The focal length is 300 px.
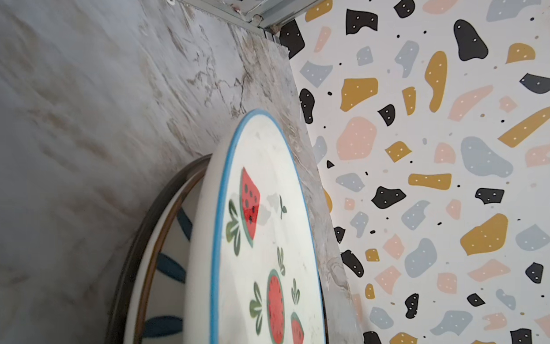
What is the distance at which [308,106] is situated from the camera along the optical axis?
489 mm

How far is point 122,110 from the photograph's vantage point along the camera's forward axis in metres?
0.151

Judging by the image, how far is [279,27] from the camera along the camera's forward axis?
475mm

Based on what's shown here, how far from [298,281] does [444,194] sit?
339 mm

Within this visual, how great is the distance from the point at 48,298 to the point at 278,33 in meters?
0.464

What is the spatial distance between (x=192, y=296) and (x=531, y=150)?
473 millimetres

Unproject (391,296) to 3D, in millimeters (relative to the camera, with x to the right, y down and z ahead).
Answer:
(185, 191, 499)

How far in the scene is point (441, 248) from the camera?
46.3cm

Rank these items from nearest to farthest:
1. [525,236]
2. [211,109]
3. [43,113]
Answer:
[43,113]
[211,109]
[525,236]

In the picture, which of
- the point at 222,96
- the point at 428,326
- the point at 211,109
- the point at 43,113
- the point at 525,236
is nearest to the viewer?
the point at 43,113

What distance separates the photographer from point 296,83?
19.23 inches

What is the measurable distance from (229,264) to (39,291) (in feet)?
0.233

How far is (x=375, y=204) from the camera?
481 millimetres

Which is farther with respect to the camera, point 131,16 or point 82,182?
point 131,16

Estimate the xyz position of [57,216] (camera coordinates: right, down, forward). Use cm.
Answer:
(-8.8, 1.6, 10.7)

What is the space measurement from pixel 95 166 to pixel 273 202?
0.316 ft

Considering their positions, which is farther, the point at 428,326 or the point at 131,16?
the point at 428,326

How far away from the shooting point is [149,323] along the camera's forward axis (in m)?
0.106

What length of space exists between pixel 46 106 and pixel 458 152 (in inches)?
18.17

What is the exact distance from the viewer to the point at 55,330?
96 mm

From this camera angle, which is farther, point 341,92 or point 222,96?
point 341,92

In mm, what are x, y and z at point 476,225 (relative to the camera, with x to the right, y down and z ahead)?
(268, 72, 444)

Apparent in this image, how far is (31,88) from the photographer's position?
0.112 m
